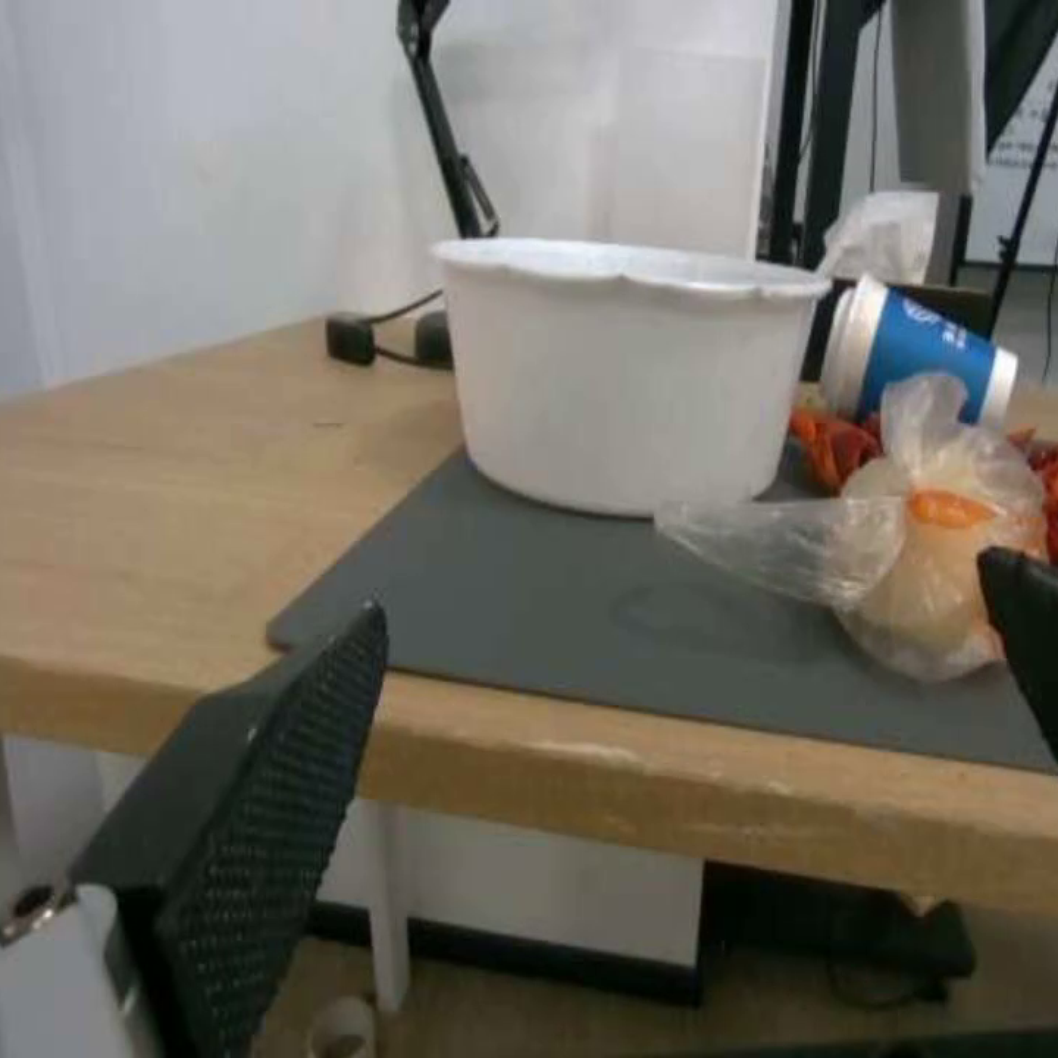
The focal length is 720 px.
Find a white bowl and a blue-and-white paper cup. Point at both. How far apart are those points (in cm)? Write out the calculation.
White bowl: pixel (631, 372), depth ≈ 33.4 cm
Blue-and-white paper cup: pixel (885, 340), depth ≈ 50.4 cm
Difference in the image plane ≈ 18.8 cm
Depth difference = 50.4 - 33.4 = 17.0 cm
Distance = √(difference in the image plane² + depth difference²) = √(18.8² + 17.0²) = 25.3 cm
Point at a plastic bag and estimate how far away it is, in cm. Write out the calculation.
Position in the image: (885, 553)
Edge pixels: (819, 602), (950, 377)
Apparent span = √((950 - 819)² + (602 - 377)²) = 260 px
True span ≈ 9.7 cm
Depth = focal length · true span / apparent span = 720 · 9.7 / 260 = 26.9 cm
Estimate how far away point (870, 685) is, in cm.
25.5
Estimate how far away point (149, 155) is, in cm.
86.4
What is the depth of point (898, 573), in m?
0.251
